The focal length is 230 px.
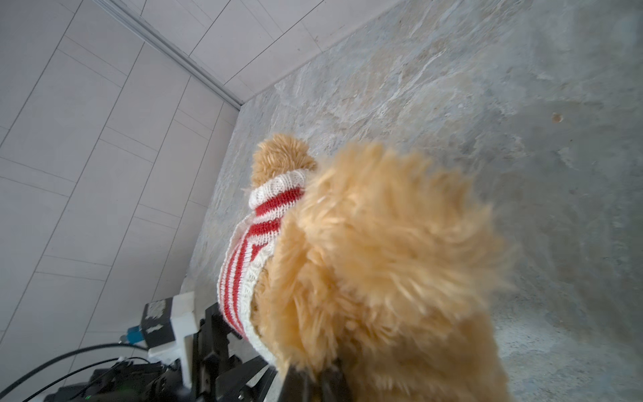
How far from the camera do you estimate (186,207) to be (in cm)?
75.1

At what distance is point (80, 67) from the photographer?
58.1cm

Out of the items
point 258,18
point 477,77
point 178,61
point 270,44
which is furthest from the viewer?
point 178,61

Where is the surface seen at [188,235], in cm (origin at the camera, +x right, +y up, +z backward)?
(-40.5, -5.9, -75.6)

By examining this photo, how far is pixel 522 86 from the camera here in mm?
250

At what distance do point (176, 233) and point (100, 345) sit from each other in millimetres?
329

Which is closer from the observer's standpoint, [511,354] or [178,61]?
[511,354]

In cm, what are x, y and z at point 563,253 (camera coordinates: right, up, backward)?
(21.5, -2.9, -19.1)

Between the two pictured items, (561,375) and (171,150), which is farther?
(171,150)

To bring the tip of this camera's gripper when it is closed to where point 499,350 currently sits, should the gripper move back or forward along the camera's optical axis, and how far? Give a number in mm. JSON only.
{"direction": "forward", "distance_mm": 104}

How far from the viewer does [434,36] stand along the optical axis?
0.35 meters

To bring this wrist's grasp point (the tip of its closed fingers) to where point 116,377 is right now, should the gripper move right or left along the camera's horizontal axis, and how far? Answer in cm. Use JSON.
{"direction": "left", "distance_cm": 23.4}

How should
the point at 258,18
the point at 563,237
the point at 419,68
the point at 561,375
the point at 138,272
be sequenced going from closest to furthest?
the point at 561,375 → the point at 563,237 → the point at 419,68 → the point at 258,18 → the point at 138,272

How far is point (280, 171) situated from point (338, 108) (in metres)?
0.36

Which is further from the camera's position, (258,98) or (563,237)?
(258,98)

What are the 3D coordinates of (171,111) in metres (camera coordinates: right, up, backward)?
(-0.438, 0.312, -0.717)

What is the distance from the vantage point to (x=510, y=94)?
0.838 ft

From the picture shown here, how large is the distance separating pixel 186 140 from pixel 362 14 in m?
0.61

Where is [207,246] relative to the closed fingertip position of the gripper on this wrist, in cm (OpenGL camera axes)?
(-29.1, -2.9, -55.2)

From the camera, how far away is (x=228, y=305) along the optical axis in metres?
0.13

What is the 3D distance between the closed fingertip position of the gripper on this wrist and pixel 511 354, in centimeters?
20.9

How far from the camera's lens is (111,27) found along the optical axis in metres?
0.62

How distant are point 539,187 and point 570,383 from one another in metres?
0.15

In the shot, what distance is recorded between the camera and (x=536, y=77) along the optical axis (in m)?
0.24

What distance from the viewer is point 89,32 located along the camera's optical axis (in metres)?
0.59

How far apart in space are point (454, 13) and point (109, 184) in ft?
2.75

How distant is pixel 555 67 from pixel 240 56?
0.70 metres
